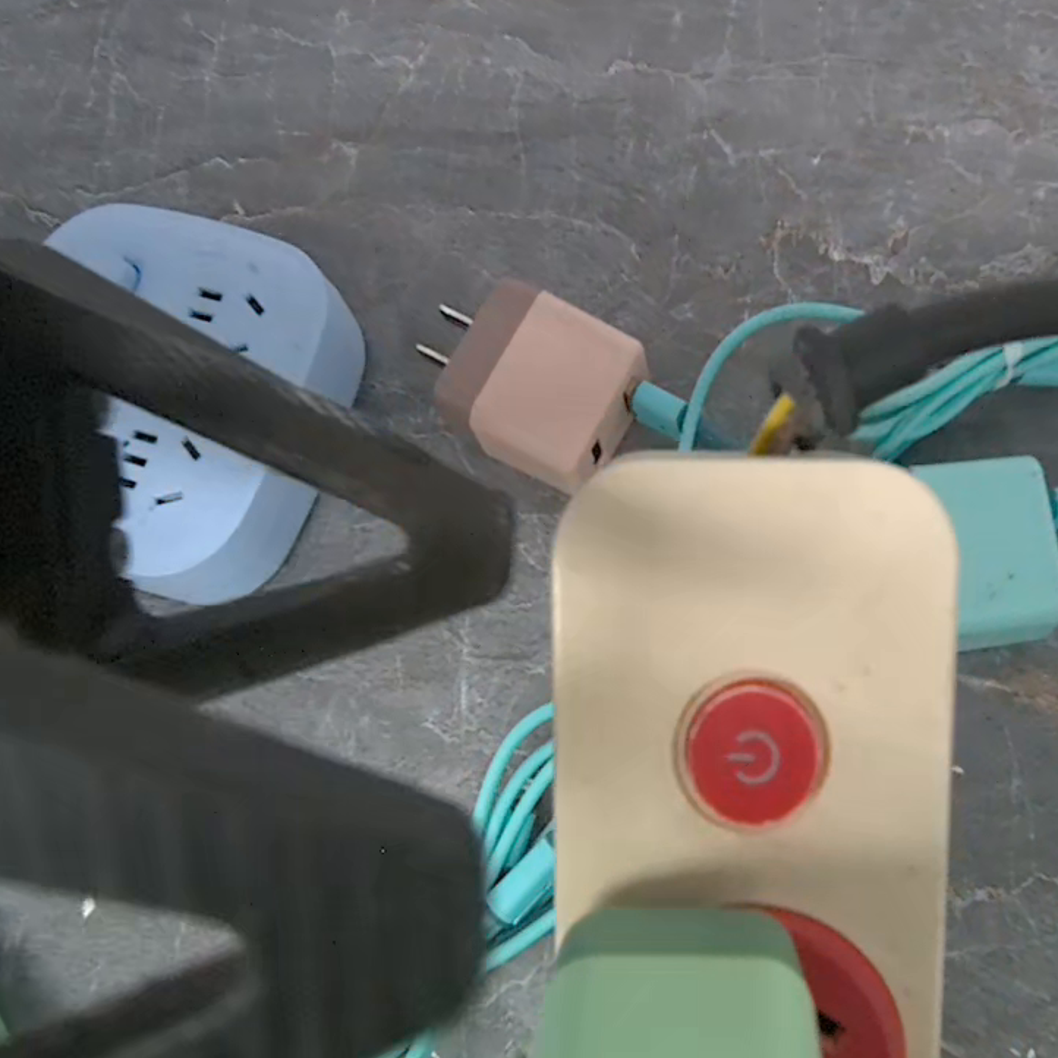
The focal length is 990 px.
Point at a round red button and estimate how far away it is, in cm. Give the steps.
Position in the image: (751, 755)
Opposite edges: (753, 680), (753, 827)
Apparent span = 827 - 680 = 147 px
True span ≈ 1.6 cm
Depth = focal length × true span / apparent span = 990 × 1.6 / 147 = 10.8 cm
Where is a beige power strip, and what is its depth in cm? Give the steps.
Position in the image: (751, 583)
Opposite edges: (556, 804), (947, 817)
Apparent span = √((947 - 556)² + (817 - 804)²) = 391 px
True span ≈ 4.5 cm
Depth = focal length × true span / apparent span = 990 × 4.5 / 391 = 11.4 cm
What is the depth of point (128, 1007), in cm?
6.5
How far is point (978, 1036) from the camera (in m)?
0.230
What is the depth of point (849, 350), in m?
0.119
